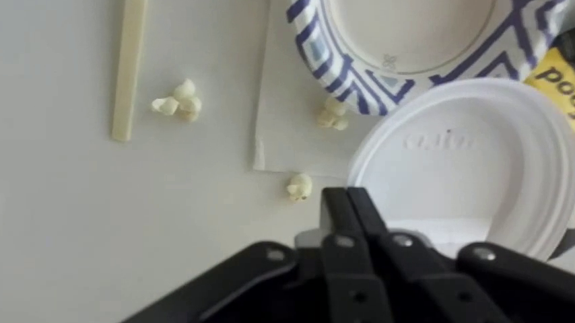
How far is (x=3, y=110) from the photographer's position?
0.28 metres

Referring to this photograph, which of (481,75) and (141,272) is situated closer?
(481,75)

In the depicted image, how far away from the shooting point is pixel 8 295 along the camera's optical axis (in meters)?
0.32

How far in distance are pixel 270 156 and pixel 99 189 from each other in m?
0.11

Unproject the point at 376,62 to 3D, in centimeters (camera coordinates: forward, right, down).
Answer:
(30.2, 5.3, -5.9)

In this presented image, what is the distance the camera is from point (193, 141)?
30.2 cm

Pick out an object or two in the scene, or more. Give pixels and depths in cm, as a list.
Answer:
- spoon (132,38): 27.9 cm

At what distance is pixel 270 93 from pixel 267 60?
2.0 cm

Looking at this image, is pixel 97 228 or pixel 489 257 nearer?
pixel 489 257

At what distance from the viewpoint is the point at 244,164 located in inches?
12.23

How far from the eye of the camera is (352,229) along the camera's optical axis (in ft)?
0.45

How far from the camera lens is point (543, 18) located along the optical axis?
0.28 meters

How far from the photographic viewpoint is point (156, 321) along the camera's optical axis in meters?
0.09

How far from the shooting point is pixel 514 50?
0.933 ft

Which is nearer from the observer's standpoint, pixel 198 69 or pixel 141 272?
pixel 198 69

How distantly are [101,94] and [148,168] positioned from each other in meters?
0.05

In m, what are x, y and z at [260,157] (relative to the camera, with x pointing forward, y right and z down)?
(0.310, -0.017, -0.003)
